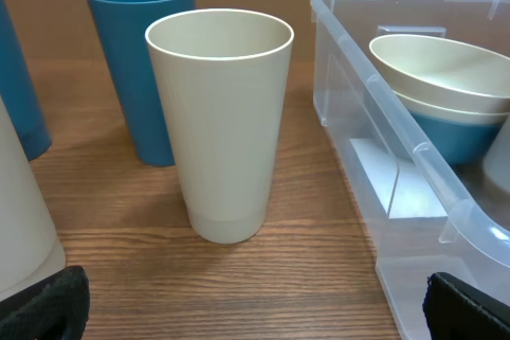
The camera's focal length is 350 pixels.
[request] Would a 50 cm advance of the gripper push its fingertips past the spot where they're even with the dark blue cup located at (123, 13)?
(1) Yes
(2) No
[reply] 1
[request] Tell me whether the blue bowl located at (461, 140) is left or right of the dark blue cup located at (123, 13) in the image.
(1) right
(2) left
[reply] 1
[request] would the dark blue cup located at (123, 13) travel farther from the camera or closer to it on its way to the white bowl located at (459, 76)?
(1) farther
(2) closer
[reply] 1
[request] Please say whether the dark blue cup located at (123, 13) appears left or right of the white bowl located at (459, 76) in the photo.
(1) right
(2) left
[reply] 2
